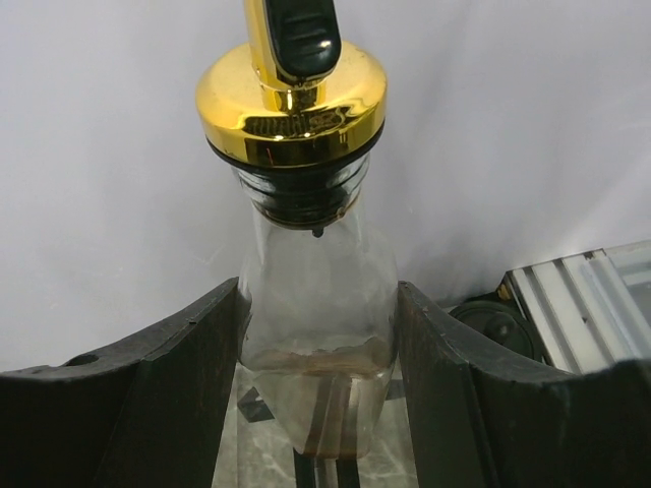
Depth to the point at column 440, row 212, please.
28.1 cm
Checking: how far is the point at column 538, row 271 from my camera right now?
37.8 cm
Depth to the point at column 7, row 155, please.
17.7 cm
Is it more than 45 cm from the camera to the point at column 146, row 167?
no
